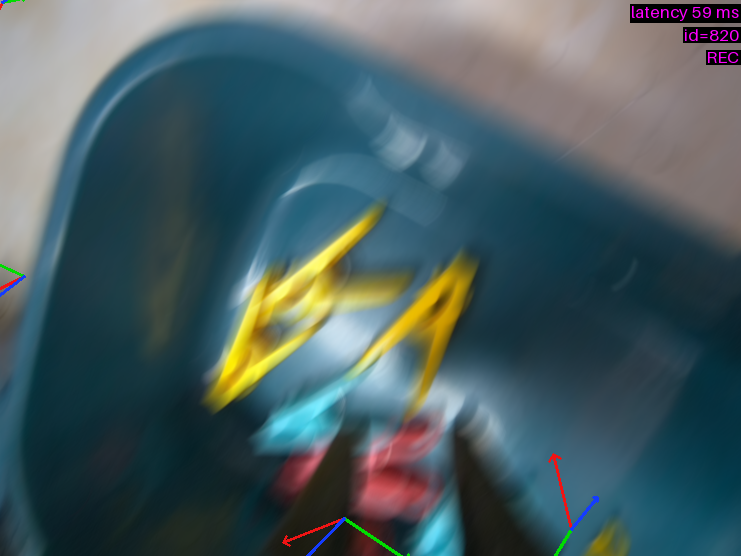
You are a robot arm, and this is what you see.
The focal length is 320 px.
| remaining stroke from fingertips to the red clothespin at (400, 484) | 18 millimetres |
